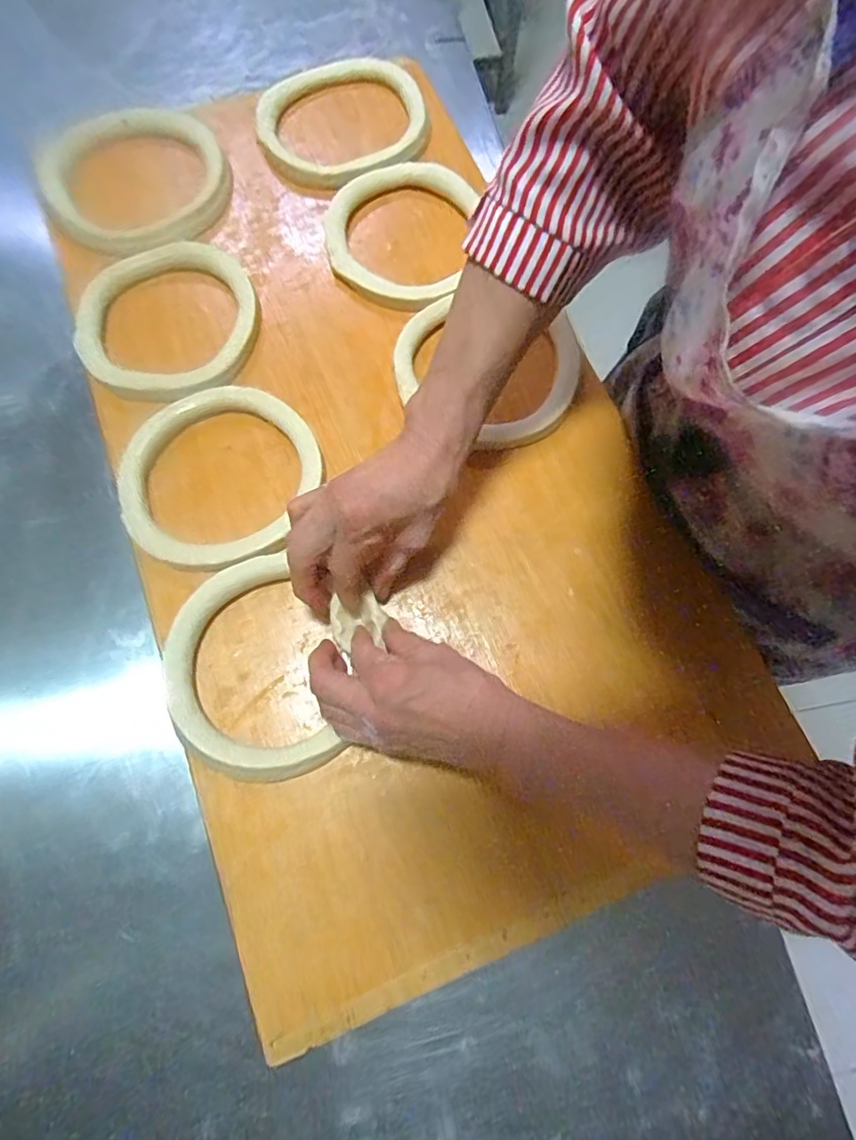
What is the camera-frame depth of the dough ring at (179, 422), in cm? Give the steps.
Edge pixels: (115, 478), (322, 478)
Physical size parallel to the image plane ~ 16.3 cm
Size in pixels = 322 - 115 = 207 px
Focal length ~ 570 px
Distance from the camera = focal length * physical size / size in pixels = 570 * 16.3 / 207 = 44.9 cm
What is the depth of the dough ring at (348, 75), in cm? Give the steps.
Edge pixels: (264, 153), (421, 91)
Physical size parallel to the image plane ~ 16.8 cm
Size in pixels = sqrt((421 - 264)**2 + (153 - 91)**2) = 169 px
Distance from the camera = focal length * physical size / size in pixels = 570 * 16.8 / 169 = 56.7 cm
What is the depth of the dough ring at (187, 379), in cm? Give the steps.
Edge pixels: (75, 321), (258, 321)
Physical size parallel to the image plane ~ 15.7 cm
Size in pixels = 258 - 75 = 183 px
Distance from the camera = focal length * physical size / size in pixels = 570 * 15.7 / 183 = 48.9 cm
